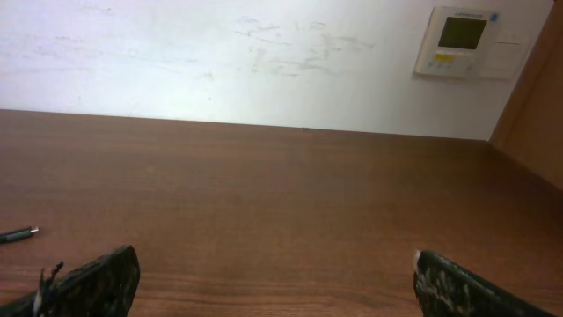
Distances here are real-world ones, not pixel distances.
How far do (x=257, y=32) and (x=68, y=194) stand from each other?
40.5 cm

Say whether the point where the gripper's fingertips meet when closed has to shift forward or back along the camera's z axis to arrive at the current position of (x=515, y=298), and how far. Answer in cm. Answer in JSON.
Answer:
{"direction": "back", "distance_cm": 3.2}

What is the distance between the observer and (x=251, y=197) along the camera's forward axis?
401mm

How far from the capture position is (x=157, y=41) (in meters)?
0.535

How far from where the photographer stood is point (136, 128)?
1.849 ft

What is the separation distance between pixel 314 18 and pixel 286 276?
455 millimetres

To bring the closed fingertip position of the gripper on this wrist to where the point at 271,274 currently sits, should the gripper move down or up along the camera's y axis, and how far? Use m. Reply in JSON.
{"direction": "down", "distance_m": 0.085}

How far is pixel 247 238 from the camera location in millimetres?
335

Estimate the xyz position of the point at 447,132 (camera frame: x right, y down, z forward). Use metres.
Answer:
(0.394, -0.059, 0.663)

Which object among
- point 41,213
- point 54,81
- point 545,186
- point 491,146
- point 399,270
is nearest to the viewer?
point 399,270

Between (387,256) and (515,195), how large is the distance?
1.021ft

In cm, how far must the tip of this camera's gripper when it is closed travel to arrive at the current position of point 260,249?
23.8

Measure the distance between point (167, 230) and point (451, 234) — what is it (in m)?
0.361

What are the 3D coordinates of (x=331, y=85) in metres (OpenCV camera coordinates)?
(0.109, -0.150, 0.595)

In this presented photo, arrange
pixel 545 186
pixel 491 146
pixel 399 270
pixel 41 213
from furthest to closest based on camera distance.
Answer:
pixel 491 146 → pixel 545 186 → pixel 41 213 → pixel 399 270

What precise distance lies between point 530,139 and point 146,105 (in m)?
0.795

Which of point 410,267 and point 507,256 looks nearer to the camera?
point 410,267

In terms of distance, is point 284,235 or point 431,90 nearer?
point 284,235

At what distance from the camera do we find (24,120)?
0.549 metres

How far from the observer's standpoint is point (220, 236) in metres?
0.332

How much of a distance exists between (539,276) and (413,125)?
0.386m

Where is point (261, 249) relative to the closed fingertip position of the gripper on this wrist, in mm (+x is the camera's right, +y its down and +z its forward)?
(-19, 69, 227)

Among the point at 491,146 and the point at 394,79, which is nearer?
the point at 394,79

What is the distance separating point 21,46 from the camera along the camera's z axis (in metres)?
0.526

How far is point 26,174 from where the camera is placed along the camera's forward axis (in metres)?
0.401

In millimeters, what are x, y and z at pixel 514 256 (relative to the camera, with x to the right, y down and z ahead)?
(290, 122, 349)

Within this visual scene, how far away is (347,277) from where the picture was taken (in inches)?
11.78
